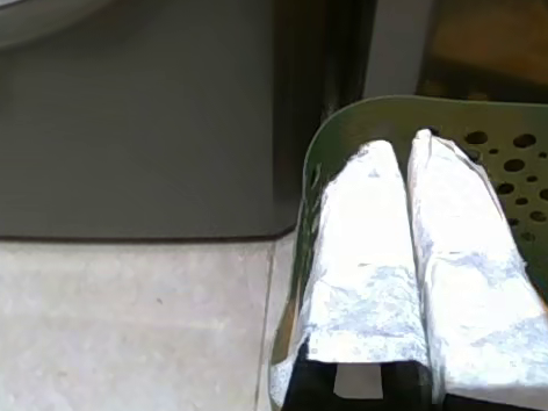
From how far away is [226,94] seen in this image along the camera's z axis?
2.133 feet

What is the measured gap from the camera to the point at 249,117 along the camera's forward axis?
67.6cm

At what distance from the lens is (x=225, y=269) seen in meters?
0.842

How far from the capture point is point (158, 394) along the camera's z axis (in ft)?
2.501

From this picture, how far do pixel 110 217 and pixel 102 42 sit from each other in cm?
25.1

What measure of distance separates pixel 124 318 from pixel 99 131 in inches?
8.58

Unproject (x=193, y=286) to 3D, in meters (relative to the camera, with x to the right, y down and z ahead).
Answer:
(-0.086, 0.086, 0.831)

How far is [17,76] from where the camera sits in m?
0.638

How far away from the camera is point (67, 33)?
59.7 cm

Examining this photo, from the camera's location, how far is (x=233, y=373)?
775 mm

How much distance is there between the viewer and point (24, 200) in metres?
0.781

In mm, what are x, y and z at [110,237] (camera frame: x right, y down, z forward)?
(-175, 33, 839)

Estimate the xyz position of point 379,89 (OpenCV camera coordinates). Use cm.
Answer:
(9.0, -9.9, 63.2)

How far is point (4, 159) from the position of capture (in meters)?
0.727

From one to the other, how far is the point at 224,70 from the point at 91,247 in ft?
1.056
